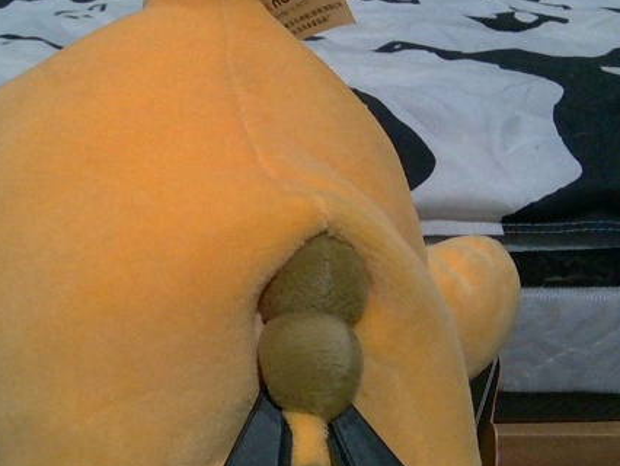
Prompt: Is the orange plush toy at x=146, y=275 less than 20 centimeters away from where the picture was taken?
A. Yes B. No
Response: A. Yes

